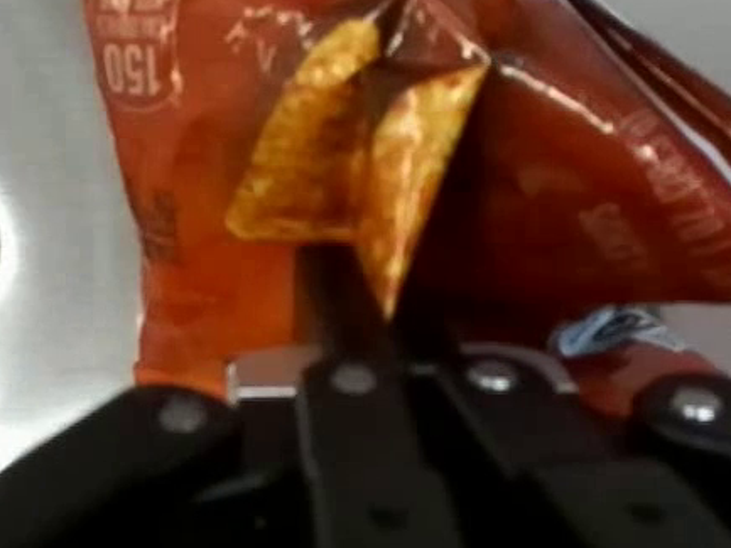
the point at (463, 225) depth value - 16 centimeters
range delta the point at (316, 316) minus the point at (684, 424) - 2 centimeters
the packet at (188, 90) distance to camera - 15 centimeters
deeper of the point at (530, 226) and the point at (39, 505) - the point at (530, 226)
